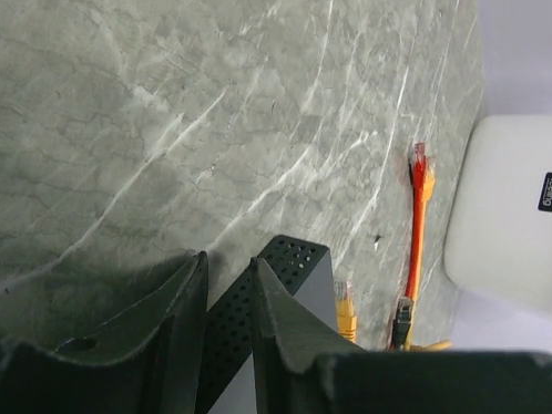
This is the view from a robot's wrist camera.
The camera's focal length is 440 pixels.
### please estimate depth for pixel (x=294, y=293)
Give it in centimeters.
approx. 16.8 cm

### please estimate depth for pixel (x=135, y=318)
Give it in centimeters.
approx. 8.8 cm

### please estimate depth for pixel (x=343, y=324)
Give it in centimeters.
approx. 25.4 cm

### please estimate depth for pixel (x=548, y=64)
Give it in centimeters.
approx. 54.2 cm

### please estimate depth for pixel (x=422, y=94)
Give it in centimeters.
approx. 35.6 cm

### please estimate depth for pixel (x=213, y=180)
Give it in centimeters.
approx. 15.0 cm

